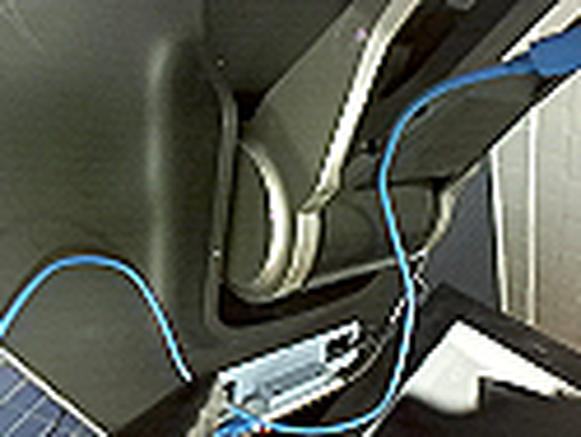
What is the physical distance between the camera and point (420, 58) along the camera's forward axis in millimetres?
232

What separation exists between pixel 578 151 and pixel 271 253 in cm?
113.9

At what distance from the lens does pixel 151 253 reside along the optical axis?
11.44 inches

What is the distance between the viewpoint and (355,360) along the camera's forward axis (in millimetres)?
492

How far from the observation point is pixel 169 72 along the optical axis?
26.6 cm

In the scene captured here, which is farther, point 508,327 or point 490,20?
point 508,327

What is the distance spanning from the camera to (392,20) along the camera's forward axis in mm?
203

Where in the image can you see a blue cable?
(392,234)

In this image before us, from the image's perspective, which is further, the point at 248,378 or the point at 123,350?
the point at 248,378

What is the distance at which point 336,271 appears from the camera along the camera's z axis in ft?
0.99

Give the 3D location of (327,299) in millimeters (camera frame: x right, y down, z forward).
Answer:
(35, 78, 402)

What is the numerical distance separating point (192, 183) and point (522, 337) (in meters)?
0.88

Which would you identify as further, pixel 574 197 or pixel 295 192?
pixel 574 197

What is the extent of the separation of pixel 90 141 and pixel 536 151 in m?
1.24

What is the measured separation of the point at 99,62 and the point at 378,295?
381 mm

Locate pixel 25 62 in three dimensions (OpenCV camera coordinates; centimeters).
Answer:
(-14.5, -8.6, 22.1)

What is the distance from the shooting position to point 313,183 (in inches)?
9.34

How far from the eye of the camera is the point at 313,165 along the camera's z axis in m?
0.24
